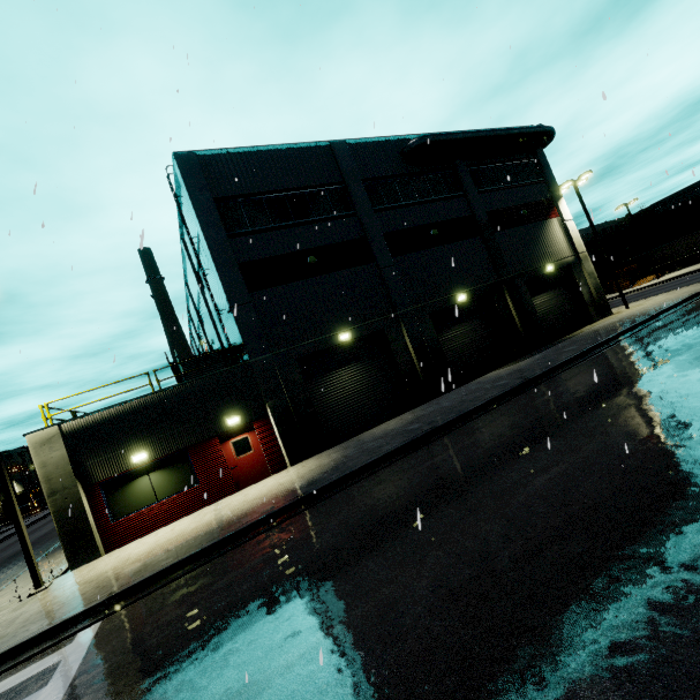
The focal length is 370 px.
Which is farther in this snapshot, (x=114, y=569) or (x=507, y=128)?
(x=507, y=128)

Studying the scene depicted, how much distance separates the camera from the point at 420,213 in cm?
2165

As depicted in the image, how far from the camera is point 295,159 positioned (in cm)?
1924

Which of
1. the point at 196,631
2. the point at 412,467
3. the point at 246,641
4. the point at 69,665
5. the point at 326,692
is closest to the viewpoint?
the point at 326,692

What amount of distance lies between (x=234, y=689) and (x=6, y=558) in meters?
29.2

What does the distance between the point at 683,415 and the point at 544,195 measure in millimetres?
23965

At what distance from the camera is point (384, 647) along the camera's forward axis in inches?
168

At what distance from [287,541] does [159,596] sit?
301 centimetres

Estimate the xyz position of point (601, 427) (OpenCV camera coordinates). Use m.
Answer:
(5.56, 1.71, 8.12)

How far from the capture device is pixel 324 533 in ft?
26.9

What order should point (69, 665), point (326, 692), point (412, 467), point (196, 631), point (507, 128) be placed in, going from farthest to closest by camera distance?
point (507, 128) > point (412, 467) > point (69, 665) > point (196, 631) > point (326, 692)

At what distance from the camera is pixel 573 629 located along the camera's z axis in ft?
11.8

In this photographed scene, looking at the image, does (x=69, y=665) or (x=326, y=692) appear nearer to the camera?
(x=326, y=692)

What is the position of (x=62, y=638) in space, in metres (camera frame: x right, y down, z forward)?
(-6.12, 6.14, 7.88)

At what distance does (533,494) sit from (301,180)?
17.9 meters

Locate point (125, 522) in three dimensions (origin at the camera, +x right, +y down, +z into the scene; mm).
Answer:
(-8205, 6305, 13485)

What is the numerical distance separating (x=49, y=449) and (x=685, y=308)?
1139 inches

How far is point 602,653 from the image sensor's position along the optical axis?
10.6 feet

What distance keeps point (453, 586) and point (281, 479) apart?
1029 cm

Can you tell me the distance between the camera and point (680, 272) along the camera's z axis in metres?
40.7

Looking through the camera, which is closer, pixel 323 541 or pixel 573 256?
pixel 323 541

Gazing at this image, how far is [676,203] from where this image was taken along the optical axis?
58605 mm

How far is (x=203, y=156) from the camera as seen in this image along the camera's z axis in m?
17.4
